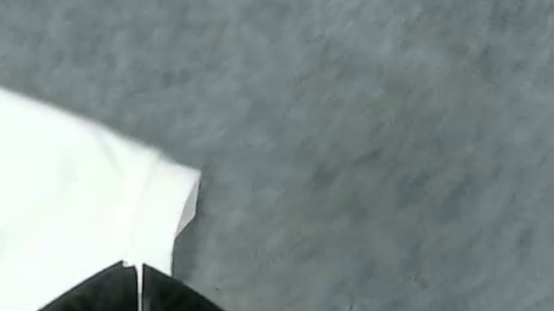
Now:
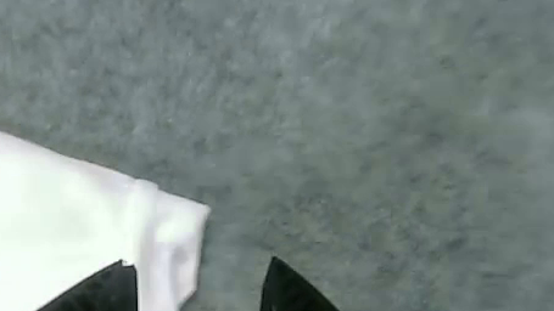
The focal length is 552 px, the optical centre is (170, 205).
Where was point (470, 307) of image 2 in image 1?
[383, 206]
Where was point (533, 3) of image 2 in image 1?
out of view
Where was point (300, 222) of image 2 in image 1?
[245, 139]
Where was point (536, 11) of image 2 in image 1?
out of view
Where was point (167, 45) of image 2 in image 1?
[138, 3]
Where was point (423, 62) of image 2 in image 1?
[335, 14]
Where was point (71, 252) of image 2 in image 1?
[70, 162]
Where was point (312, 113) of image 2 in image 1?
[251, 54]
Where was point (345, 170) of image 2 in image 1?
[278, 98]
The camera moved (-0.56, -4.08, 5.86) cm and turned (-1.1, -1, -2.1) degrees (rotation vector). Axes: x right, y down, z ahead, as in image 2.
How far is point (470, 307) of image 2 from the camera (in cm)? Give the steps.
Same point in image 1: (383, 206)
Lens distortion: small
With the camera's turn undone = (383, 206) rotated by (1.1, 1, 2.1) degrees = (394, 203)
Parallax in y = 203 - 307 = -104 px
Pixels from centre = 203 - 205 = -2 px
Depth = (focal length * move down - pixels from centre * move ahead) / parallax = (552 * (-4.08) - (-2) * 5.86) / (-104) = (-2252.16 - (-11.72)) / (-104) = -2240.44 / (-104) = 21.5 cm
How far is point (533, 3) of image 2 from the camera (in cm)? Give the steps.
Same point in image 1: out of view, so can't triangulate
Estimated depth ≈ 20.7 cm
